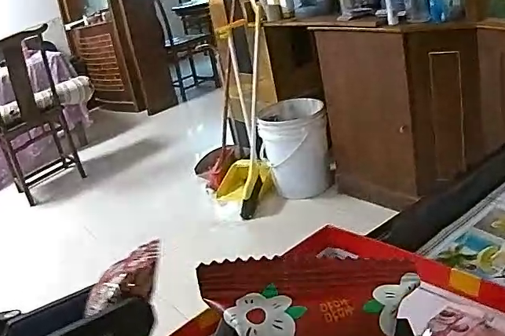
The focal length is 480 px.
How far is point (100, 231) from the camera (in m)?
2.126
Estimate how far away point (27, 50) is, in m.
2.495
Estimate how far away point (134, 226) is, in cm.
212.0
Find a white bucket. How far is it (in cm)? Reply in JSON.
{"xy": [290, 126], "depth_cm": 195.1}
